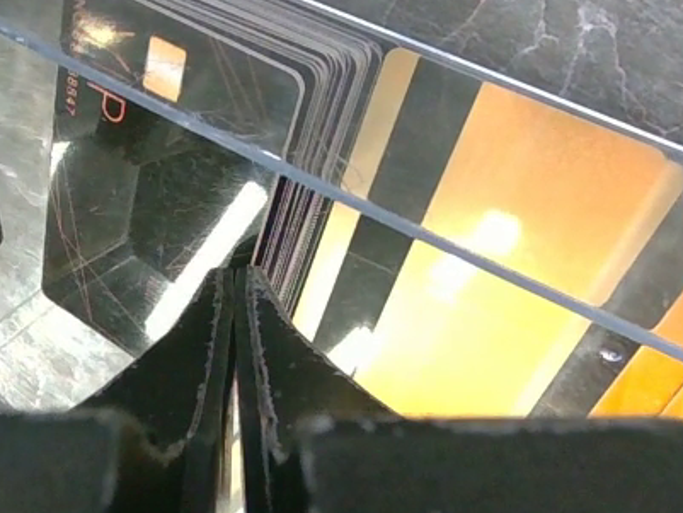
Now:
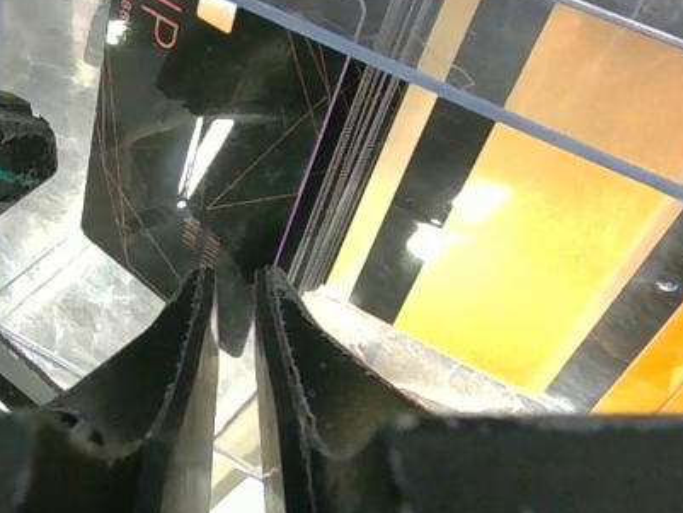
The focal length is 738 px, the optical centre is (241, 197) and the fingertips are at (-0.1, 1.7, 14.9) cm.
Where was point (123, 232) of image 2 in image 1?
[85, 292]
